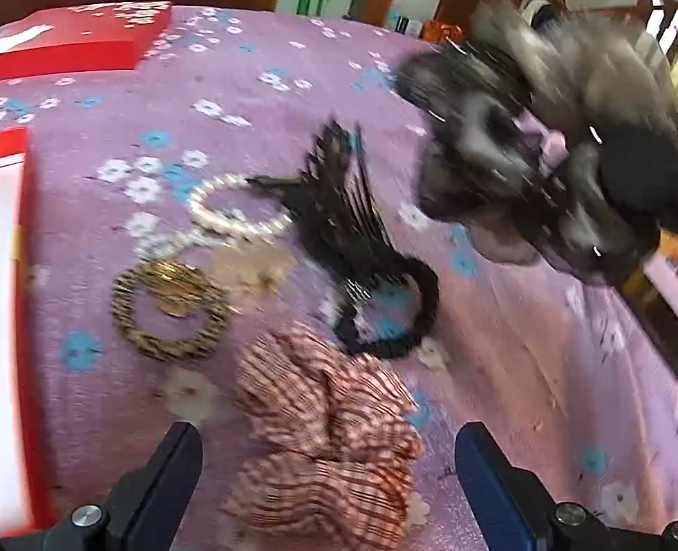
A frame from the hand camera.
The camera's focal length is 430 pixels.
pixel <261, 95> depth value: 15.5 inches
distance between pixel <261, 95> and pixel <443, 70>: 12.6 inches
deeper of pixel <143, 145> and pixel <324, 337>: pixel <143, 145>
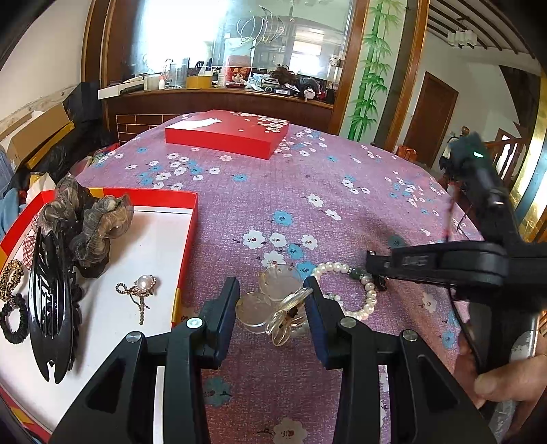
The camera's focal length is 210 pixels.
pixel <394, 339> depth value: 2.6 inches
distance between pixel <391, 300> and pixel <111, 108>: 54.2 inches
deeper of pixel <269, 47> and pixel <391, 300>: pixel <269, 47>
